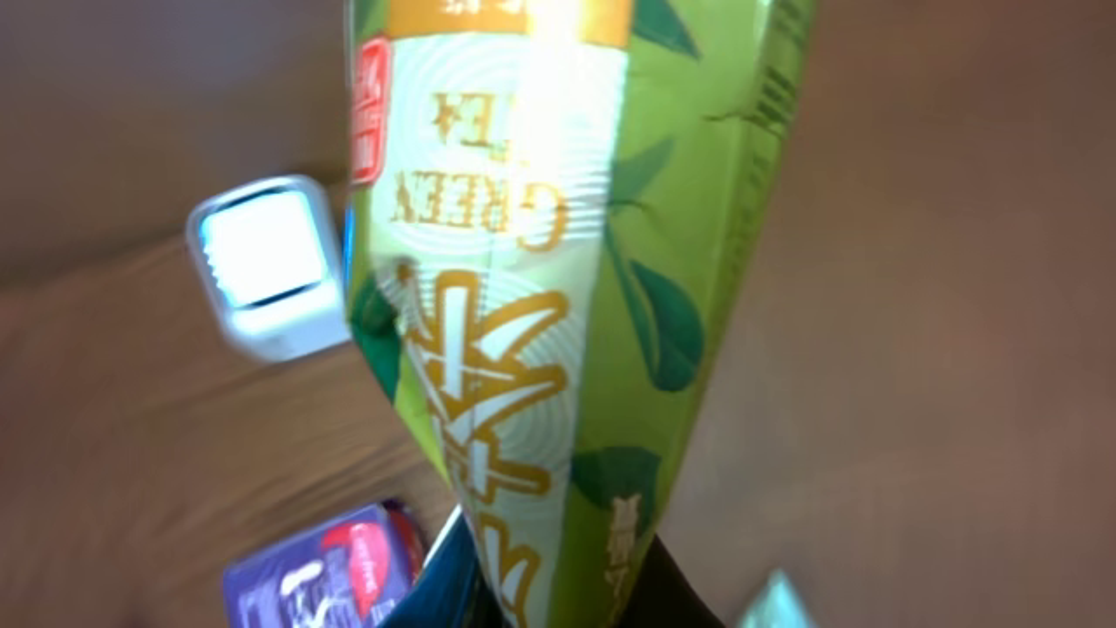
Distance from the white barcode scanner at <262, 236> to the purple packet at <326, 581> in cm? No need to be exact. Leave out the unit.
Answer:
25
Find the true width of the white barcode scanner at <262, 236>. Report lengths in cm. No need to be exact. Leave out the unit.
Answer:
10
